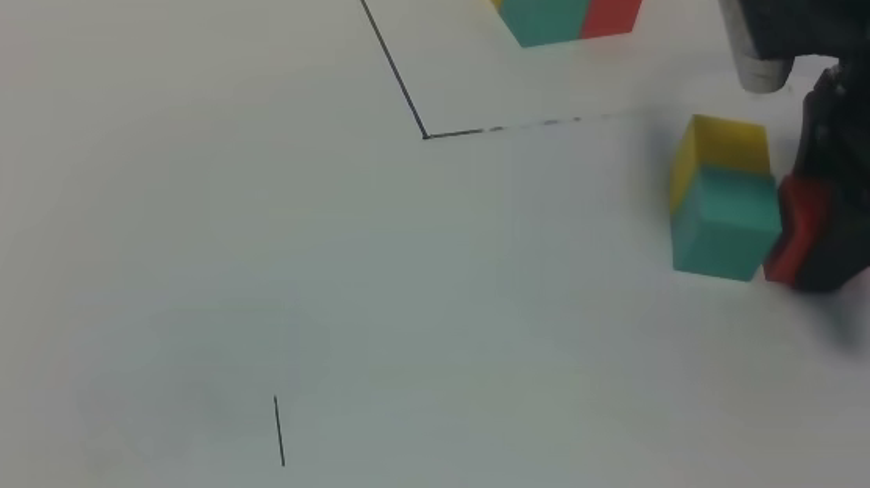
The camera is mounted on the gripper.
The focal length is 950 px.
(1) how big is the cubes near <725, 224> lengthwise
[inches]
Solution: 3.3 inches
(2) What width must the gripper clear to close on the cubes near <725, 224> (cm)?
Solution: 5.6 centimeters
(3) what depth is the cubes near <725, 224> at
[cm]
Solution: 46.4 centimeters
